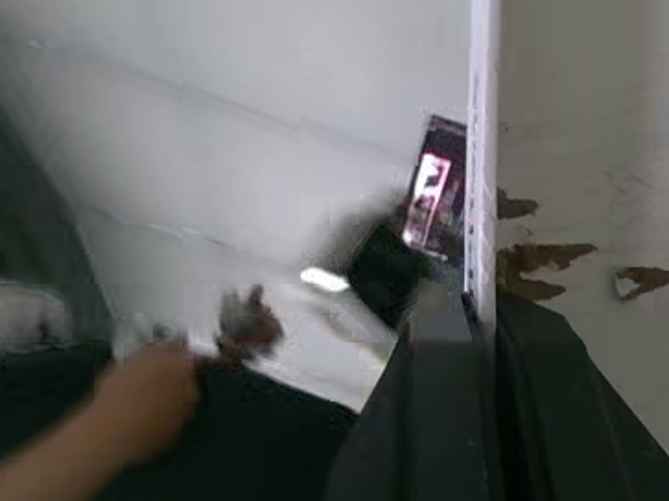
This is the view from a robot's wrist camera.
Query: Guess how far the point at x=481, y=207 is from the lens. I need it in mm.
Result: The camera is 87 mm from the point at x=481, y=207.
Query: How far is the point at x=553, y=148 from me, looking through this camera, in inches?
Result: Estimated at 4.4 in.
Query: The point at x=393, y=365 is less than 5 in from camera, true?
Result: yep
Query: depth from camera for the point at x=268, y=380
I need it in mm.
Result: Depth: 791 mm.
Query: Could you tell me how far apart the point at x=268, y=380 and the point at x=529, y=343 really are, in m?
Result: 0.734 m
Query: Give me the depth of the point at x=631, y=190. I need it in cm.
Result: Maybe 11.3 cm.
